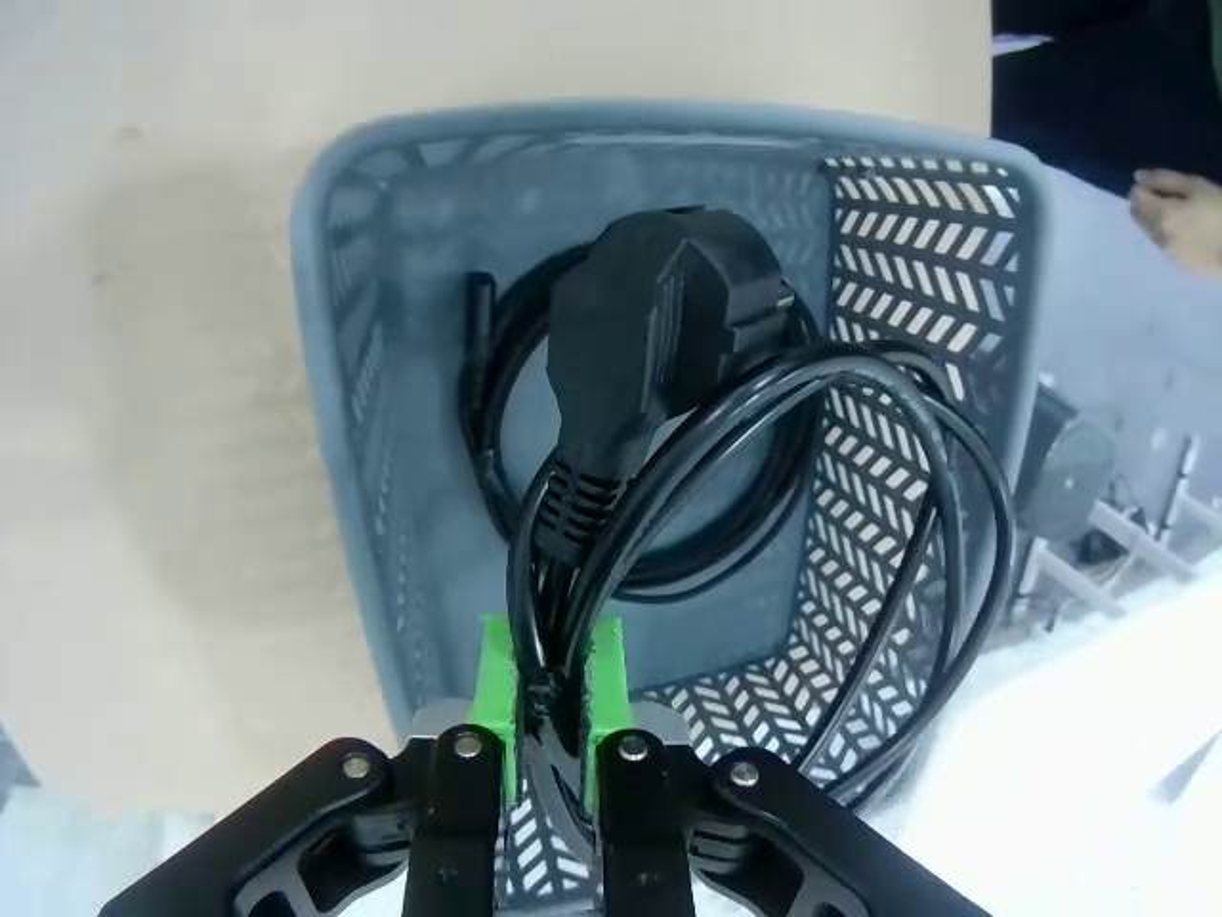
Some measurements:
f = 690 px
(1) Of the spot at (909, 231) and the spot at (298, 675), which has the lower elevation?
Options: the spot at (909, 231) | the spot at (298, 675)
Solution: the spot at (298, 675)
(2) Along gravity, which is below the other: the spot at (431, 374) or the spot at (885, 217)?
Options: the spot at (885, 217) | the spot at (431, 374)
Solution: the spot at (431, 374)
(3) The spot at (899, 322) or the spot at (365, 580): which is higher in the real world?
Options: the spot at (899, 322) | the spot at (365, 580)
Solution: the spot at (365, 580)
